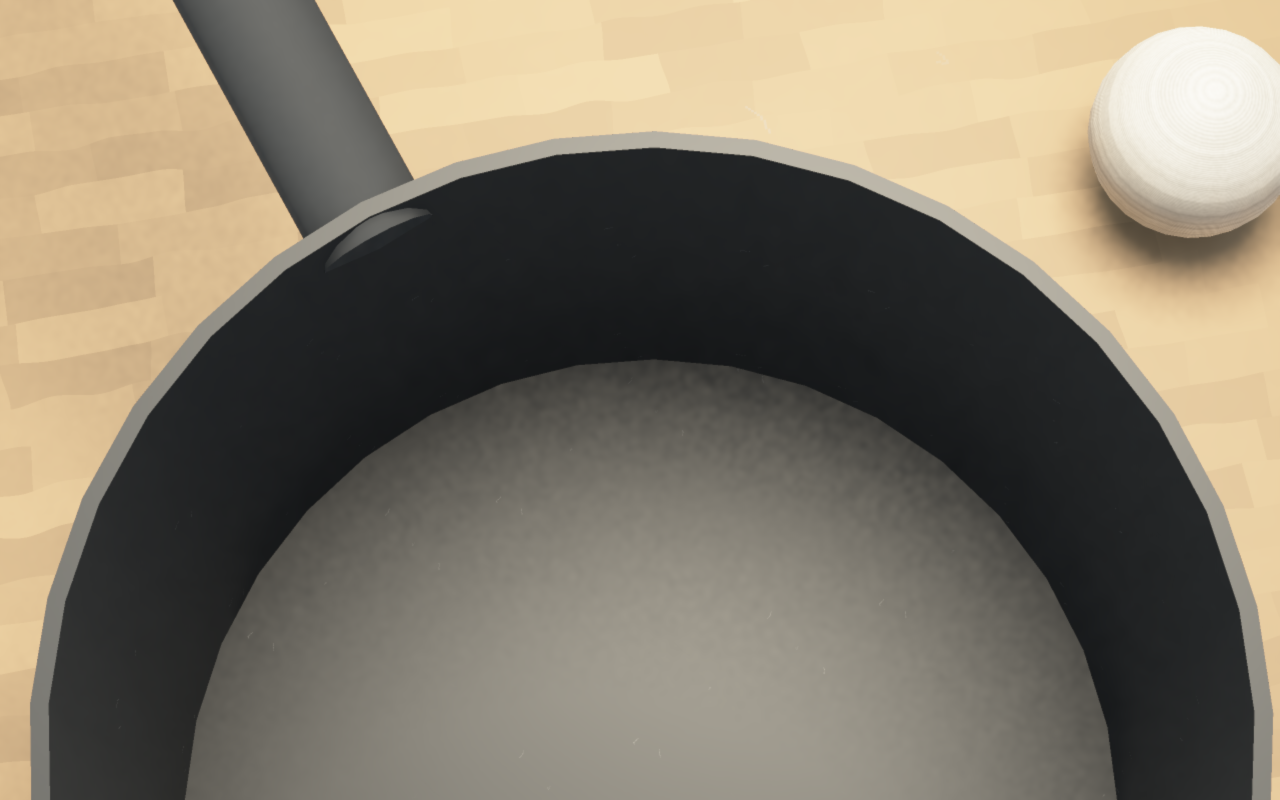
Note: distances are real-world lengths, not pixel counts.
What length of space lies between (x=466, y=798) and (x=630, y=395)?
3.58 inches

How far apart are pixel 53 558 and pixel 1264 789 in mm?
259

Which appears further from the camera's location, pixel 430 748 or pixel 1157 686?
pixel 430 748

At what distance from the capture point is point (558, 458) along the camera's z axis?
54.8 cm

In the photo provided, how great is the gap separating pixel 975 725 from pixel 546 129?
15.9 cm

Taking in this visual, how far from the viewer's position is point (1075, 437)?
47.5 cm

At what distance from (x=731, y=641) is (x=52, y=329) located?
160 millimetres

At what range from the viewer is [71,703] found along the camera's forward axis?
1.428 ft

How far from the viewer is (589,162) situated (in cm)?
45.3

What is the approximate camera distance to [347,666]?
535 millimetres

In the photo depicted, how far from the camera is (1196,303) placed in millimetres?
561

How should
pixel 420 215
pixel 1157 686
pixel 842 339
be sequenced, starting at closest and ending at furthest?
pixel 420 215 < pixel 1157 686 < pixel 842 339

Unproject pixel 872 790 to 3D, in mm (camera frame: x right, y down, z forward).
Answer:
(47, 79, 528)

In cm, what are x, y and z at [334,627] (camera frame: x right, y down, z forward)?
(-6.3, 4.7, 53.8)

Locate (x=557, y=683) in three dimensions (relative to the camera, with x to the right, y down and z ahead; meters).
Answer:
(-0.017, 0.058, 0.534)

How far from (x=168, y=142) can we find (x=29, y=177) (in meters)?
0.031

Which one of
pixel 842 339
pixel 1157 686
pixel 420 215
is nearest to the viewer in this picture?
pixel 420 215

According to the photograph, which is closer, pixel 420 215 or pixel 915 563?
pixel 420 215

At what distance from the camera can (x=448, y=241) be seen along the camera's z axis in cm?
47.0

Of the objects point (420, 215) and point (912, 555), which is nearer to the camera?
point (420, 215)

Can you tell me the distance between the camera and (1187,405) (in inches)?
21.85

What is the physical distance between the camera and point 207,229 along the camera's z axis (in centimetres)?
56.7

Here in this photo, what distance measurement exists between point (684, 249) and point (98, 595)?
0.418 ft
